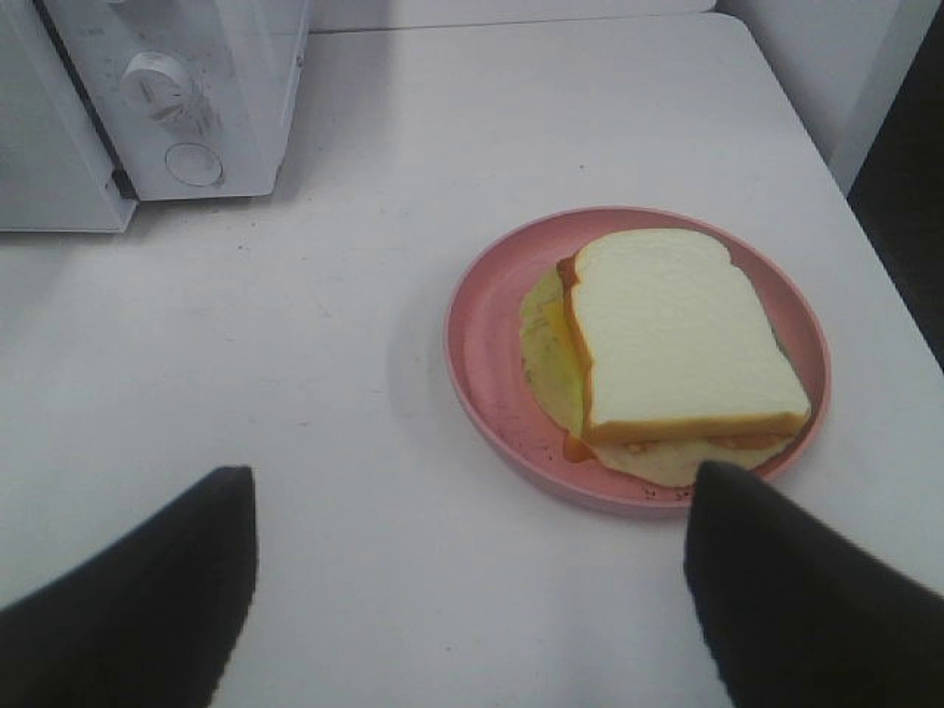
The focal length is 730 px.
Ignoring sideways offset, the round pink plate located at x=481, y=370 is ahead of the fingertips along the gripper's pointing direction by 28.7 cm.
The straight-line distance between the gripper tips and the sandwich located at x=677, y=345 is 27.5 cm.
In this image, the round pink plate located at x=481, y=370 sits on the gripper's right.
